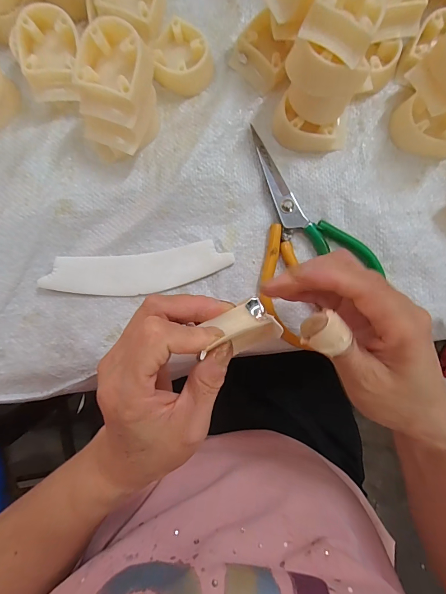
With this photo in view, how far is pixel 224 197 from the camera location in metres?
0.278

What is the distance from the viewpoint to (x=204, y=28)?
0.285 m

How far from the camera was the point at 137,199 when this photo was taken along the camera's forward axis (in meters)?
0.278

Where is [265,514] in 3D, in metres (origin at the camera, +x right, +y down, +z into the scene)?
(0.030, 0.156, 0.230)

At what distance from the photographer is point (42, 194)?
0.268 metres

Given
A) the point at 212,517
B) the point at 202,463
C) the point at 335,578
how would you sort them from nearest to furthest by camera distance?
the point at 335,578, the point at 212,517, the point at 202,463

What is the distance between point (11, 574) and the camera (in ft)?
0.638

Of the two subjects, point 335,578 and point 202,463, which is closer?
point 335,578

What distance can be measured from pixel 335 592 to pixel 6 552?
0.193 meters

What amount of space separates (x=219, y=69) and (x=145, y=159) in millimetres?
105

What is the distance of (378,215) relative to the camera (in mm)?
274

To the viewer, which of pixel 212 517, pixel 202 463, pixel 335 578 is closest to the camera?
pixel 335 578

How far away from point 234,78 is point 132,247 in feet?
0.568

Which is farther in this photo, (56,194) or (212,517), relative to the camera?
(56,194)

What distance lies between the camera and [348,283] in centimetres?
16.1

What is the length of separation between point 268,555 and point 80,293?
23.6 cm

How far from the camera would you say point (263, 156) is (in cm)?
27.5

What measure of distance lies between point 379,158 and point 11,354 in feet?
1.166

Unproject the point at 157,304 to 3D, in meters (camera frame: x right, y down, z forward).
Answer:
(-0.035, 0.004, 0.175)

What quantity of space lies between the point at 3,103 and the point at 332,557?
0.415 meters

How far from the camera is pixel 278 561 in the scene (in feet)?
0.676

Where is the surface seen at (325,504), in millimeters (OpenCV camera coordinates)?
(77, 156, 242)

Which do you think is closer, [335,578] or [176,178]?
[335,578]
